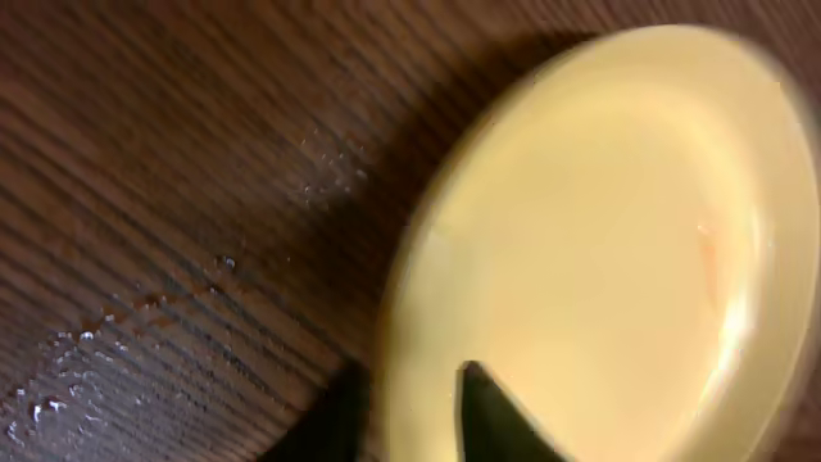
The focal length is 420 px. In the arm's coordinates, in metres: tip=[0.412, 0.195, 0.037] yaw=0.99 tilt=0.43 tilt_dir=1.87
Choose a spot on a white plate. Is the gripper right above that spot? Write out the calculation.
White plate: pixel (606, 270)
Going straight down, the gripper lands at: (368, 314)
Offset right in the picture ≈ 0.090 m
Offset up in the picture ≈ 0.012 m
Picture right, in the arm's axes = (cos(yaw), sin(yaw)) = (cos(0.99), sin(0.99)) = (0.549, 0.836)
Picture up, in the arm's axes = (-sin(yaw), cos(yaw)) = (-0.836, 0.549)
Move = offset right × picture right + offset up × picture up = 0.090 × (0.549, 0.836) + 0.012 × (-0.836, 0.549) = (0.039, 0.082) m
Target = tip + move = (0.412, 0.195) + (0.039, 0.082) = (0.451, 0.277) m
Length of the move = √(0.039² + 0.082²) = 0.091 m
Lined up (within 0.02 m)? 0.091 ≥ 0.02, so no
